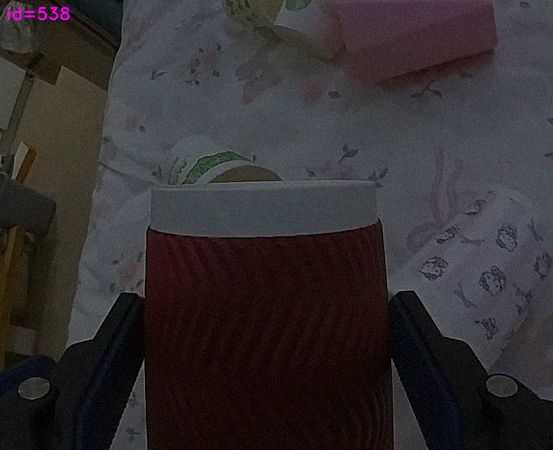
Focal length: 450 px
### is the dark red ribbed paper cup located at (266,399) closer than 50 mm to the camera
no

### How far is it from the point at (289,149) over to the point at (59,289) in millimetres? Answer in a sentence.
The vector from the point at (289,149) to the point at (59,289) has a length of 1345 mm.

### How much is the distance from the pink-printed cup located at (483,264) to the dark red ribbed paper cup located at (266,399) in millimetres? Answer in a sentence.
distance from the pink-printed cup located at (483,264) to the dark red ribbed paper cup located at (266,399) is roughly 117 mm

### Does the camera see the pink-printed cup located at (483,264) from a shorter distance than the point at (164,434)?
no

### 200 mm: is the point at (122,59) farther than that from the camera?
yes

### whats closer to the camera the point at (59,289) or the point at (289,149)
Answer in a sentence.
Of the point at (59,289) and the point at (289,149), nearest the camera position is the point at (289,149).

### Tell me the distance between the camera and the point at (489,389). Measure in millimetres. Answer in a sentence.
Measured from the camera, the point at (489,389) is 77 mm away.

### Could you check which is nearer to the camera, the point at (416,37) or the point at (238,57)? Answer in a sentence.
In the comparison between the point at (416,37) and the point at (238,57), the closer to the camera is the point at (416,37).

